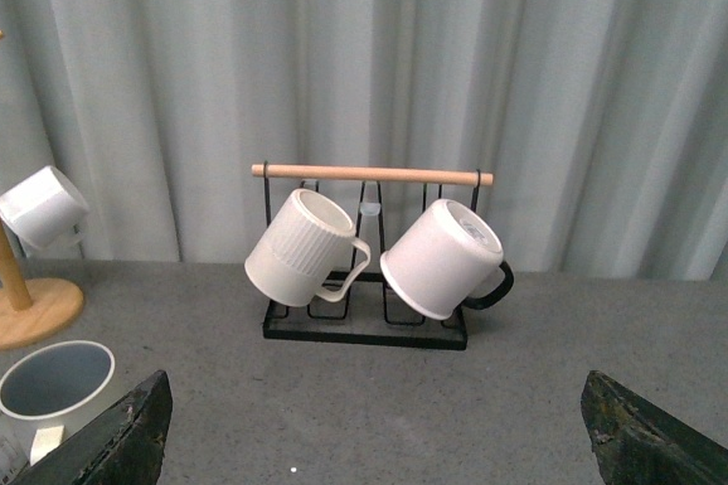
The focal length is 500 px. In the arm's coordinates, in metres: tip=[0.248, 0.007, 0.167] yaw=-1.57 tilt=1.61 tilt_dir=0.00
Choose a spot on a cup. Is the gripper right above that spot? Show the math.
Cup: at (54, 386)
Where the gripper would land: below the picture
Error right in the picture ≈ -0.234 m
Error up in the picture ≈ 0.236 m
Picture right, in the arm's axes = (cos(yaw), sin(yaw)) = (cos(-1.57), sin(-1.57)) = (0.001, -1.000)
Picture up, in the arm's axes = (-sin(yaw), cos(yaw)) = (1.000, 0.001)
Move = error right × picture right + error up × picture up = -0.234 × (0.001, -1.000) + 0.236 × (1.000, 0.001) = (0.236, 0.234) m
Target = tip + move = (0.248, 0.007) + (0.236, 0.234) = (0.484, 0.241) m
Distance to move = √(0.236² + 0.234²) = 0.332 m
Lined up (within 0.02 m)? 0.332 ≥ 0.02, so no
